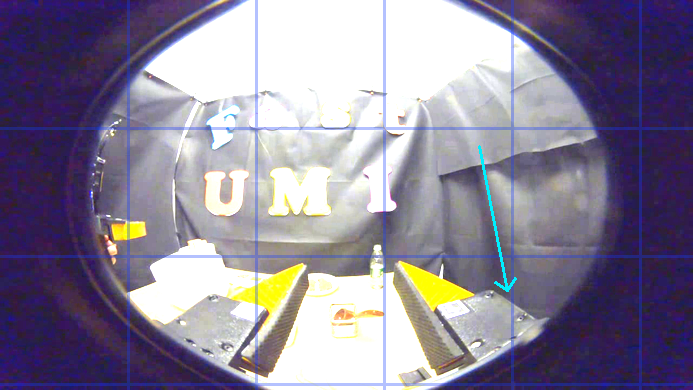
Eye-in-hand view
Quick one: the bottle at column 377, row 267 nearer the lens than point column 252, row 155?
yep
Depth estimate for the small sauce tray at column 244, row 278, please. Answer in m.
0.649
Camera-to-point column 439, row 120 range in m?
1.032
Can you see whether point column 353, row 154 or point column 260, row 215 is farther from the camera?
point column 353, row 154
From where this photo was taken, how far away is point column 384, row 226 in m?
1.003
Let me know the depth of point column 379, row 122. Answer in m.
1.099
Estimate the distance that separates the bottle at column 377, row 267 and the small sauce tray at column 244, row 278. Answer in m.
0.635
